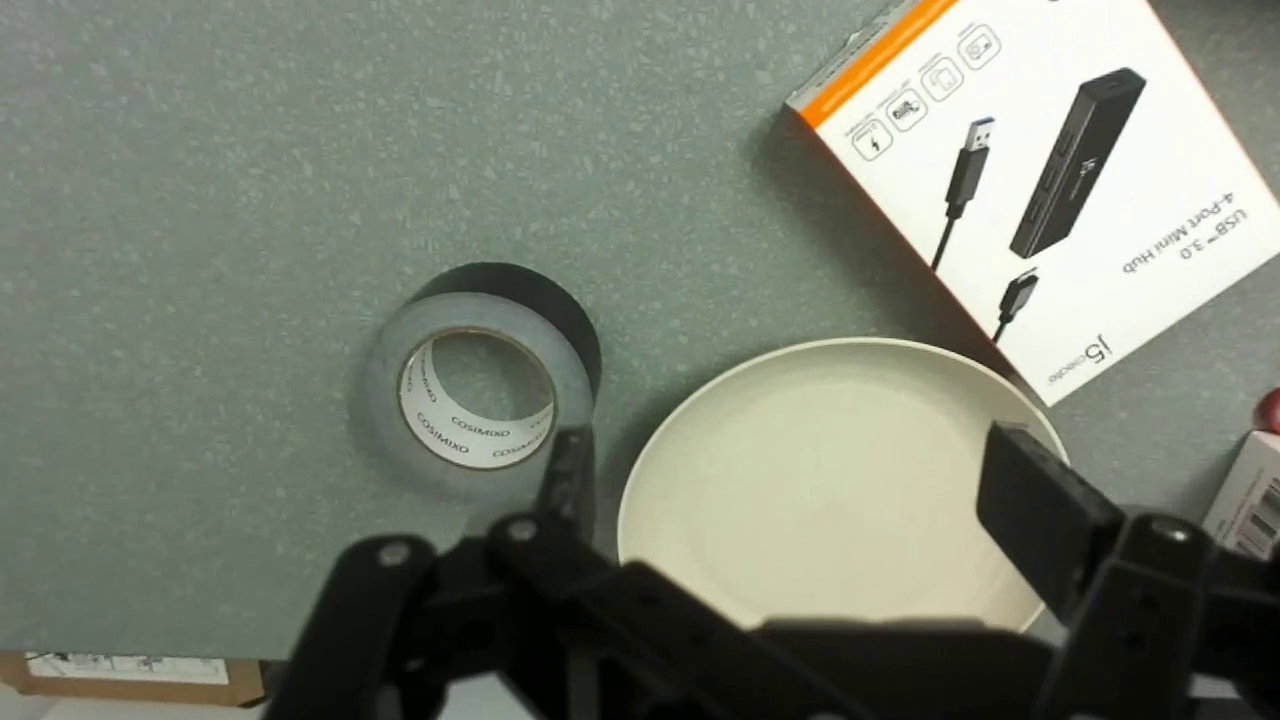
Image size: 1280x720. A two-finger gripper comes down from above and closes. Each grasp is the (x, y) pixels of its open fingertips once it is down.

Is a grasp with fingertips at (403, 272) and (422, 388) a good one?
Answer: No

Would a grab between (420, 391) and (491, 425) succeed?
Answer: No

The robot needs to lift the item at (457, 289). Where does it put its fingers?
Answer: [[374, 315], [448, 356]]

